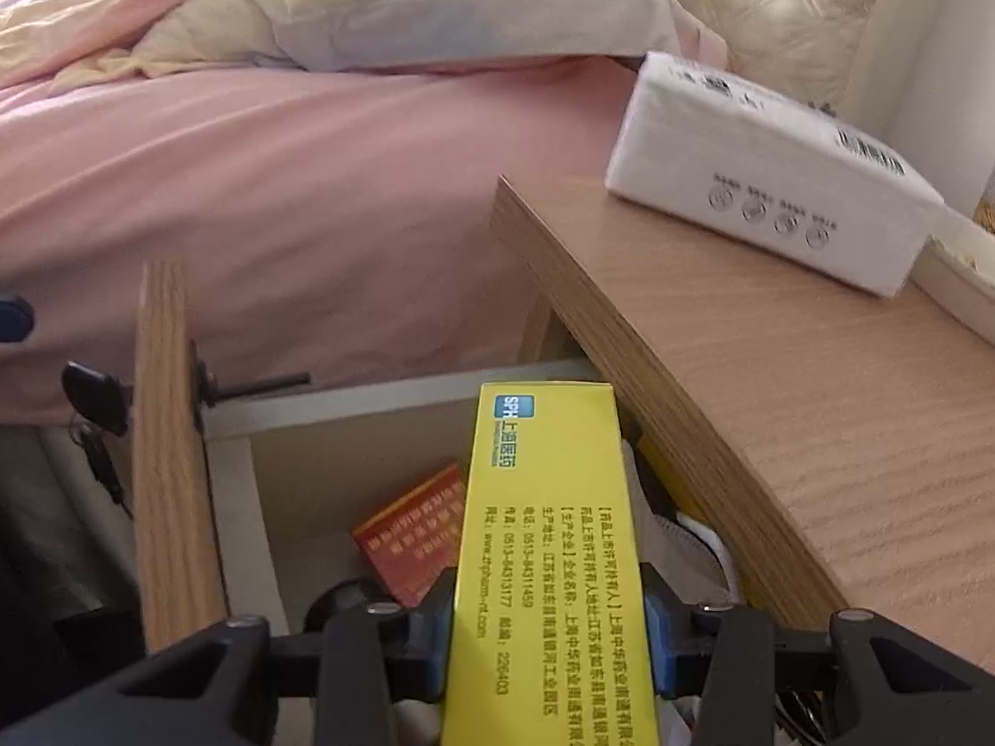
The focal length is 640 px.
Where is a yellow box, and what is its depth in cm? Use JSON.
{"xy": [550, 674], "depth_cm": 10.3}
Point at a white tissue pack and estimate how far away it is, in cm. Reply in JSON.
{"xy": [712, 148], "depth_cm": 22.0}
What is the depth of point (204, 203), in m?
0.279
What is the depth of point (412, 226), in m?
0.338
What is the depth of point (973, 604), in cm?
13.3
